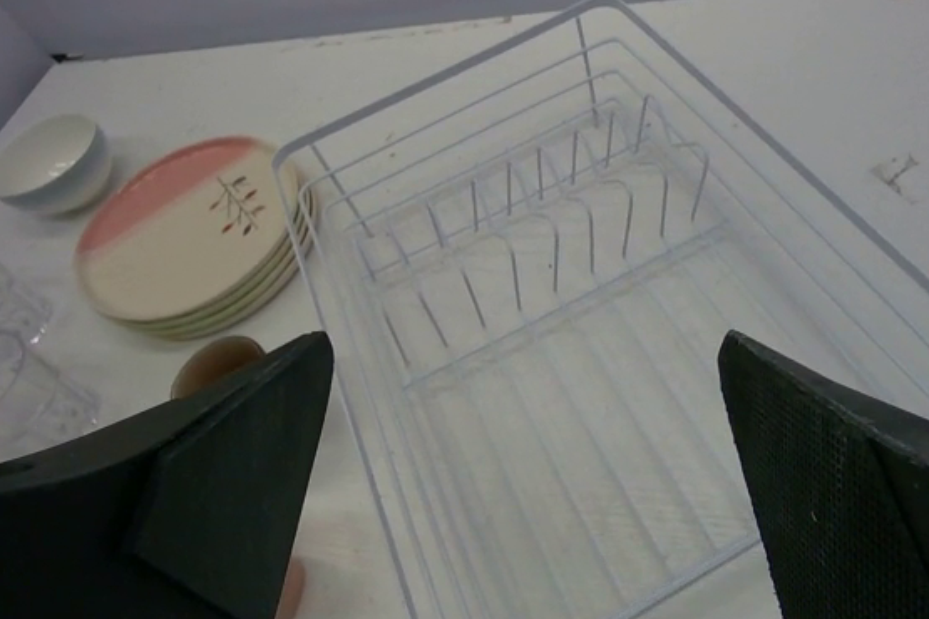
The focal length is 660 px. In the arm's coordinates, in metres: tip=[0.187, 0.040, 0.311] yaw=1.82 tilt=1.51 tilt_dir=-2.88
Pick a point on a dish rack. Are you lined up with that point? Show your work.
Dish rack: pixel (548, 230)
Going straight down, the gripper lands at: (634, 574)
Error right in the image ≈ -0.046 m
Error up in the image ≈ 0.265 m
Image right, in the arm's axes = (cos(yaw), sin(yaw)) = (cos(1.82), sin(1.82)) = (-0.247, 0.969)
Image up, in the arm's axes = (-sin(yaw), cos(yaw)) = (-0.969, -0.247)
Move = error right · image right + error up · image up = -0.046 · (-0.247, 0.969) + 0.265 · (-0.969, -0.247) = (-0.245, -0.110) m
Goal = tip + move = (0.187, 0.040) + (-0.245, -0.110) = (-0.058, -0.070) m
Distance to move = √((-0.245)² + (-0.110)²) = 0.269 m
Lined up (within 0.02 m)? 0.269 ≥ 0.02, so no
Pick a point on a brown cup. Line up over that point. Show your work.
Brown cup: pixel (223, 355)
Going straight down, the gripper lands at: (634, 574)
Error right in the image ≈ -0.268 m
Error up in the image ≈ 0.138 m
Image right, in the arm's axes = (cos(yaw), sin(yaw)) = (cos(1.82), sin(1.82)) = (-0.247, 0.969)
Image up, in the arm's axes = (-sin(yaw), cos(yaw)) = (-0.969, -0.247)
Move = error right · image right + error up · image up = -0.268 · (-0.247, 0.969) + 0.138 · (-0.969, -0.247) = (-0.068, -0.294) m
Goal = tip + move = (0.187, 0.040) + (-0.068, -0.294) = (0.119, -0.254) m
Distance to move = √((-0.068)² + (-0.294)²) = 0.302 m
Already lined up (within 0.02 m)? 0.302 ≥ 0.02, so no
